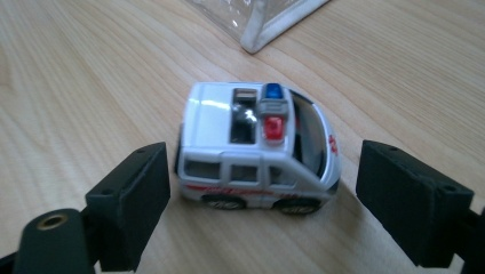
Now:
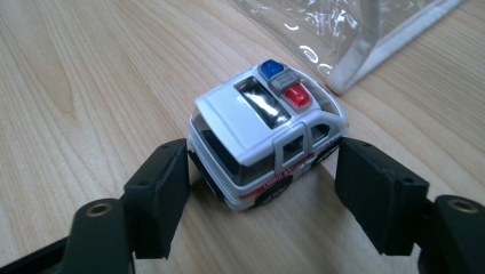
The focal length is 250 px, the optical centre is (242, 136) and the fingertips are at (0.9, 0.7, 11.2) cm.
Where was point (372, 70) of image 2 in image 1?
[282, 32]
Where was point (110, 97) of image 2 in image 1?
[46, 70]
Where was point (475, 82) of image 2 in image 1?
[371, 38]
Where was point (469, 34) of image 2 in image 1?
[370, 0]
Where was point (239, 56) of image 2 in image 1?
[167, 29]
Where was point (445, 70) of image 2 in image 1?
[347, 29]
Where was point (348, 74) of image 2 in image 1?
[254, 33]
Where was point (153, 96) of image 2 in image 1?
[87, 66]
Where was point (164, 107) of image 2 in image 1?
[95, 74]
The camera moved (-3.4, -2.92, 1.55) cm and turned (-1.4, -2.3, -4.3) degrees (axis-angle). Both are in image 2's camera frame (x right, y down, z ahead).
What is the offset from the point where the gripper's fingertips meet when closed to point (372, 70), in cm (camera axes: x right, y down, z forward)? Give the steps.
Match in image 1: (282, 32)
Lens distortion: small
Without the rotation = (282, 32) rotated by (1.4, 2.3, 4.3) degrees = (301, 28)
Shift in x = 301 - 372 = -71 px
Pixels from centre = 301 - 242 = 59 px
Depth = (focal length * move right - pixels from centre * move ahead) / shift = (250 * (-3.4) - 59 * 1.55) / (-71) = (-850 - 91.45) / (-71) = -941.45 / (-71) = 13.3 cm
Right of the camera = (x - centre x) * depth / focal length = (372 - 242) * 13.3 / 250 = 6.9 cm
Down from the camera = (y - centre y) * depth / focal length = (70 - 136) * 13.3 / 250 = -3.5 cm
From the fingertips = (right, down, depth) - fingertips = (6.9, -3.5, 13.3) - (0.9, 0.7, 11.2) = (6.0, -4.2, 2.1) cm
Between the fingers? no
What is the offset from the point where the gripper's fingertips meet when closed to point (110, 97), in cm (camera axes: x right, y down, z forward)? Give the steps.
Match in image 1: (46, 70)
Lens distortion: small
Without the rotation = (46, 70) rotated by (1.4, 2.3, 4.3) degrees = (66, 52)
Shift in y = 52 - 97 = -45 px
Pixels from centre = 52 - 136 = -84 px
Depth = (focal length * move down - pixels from centre * move ahead) / shift = (250 * (-2.92) - (-84) * 1.55) / (-45) = (-730 - (-130.2)) / (-45) = -599.8 / (-45) = 13.3 cm
Right of the camera = (x - centre x) * depth / focal length = (110 - 242) * 13.3 / 250 = -7.0 cm
Down from the camera = (y - centre y) * depth / focal length = (97 - 136) * 13.3 / 250 = -2.1 cm
From the fingertips = (right, down, depth) - fingertips = (-7.0, -2.1, 13.3) - (0.9, 0.7, 11.2) = (-7.9, -2.8, 2.1) cm
Between the fingers? no
